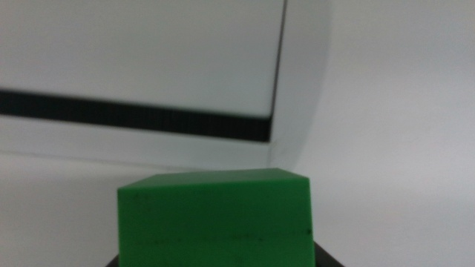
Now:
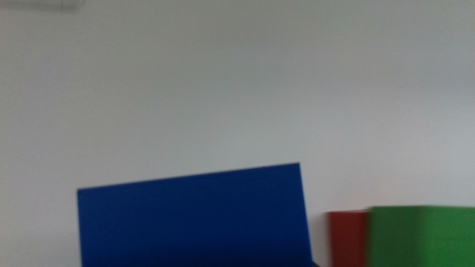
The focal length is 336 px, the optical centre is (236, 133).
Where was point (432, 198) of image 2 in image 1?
out of view
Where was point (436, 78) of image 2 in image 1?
out of view
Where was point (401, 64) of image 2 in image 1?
out of view
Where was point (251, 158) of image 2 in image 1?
out of view
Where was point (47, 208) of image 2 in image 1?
out of view
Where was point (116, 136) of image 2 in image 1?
out of view
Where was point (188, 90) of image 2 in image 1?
out of view
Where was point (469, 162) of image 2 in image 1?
out of view
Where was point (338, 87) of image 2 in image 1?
out of view
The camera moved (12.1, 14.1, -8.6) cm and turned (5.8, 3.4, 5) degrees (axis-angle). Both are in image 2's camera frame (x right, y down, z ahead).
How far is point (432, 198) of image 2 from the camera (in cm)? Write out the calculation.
Match in image 1: out of view, so can't triangulate
Estimated depth ≈ 23.4 cm
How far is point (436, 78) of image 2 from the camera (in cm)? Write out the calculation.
Match in image 1: out of view, so can't triangulate
Estimated depth ≈ 24.0 cm
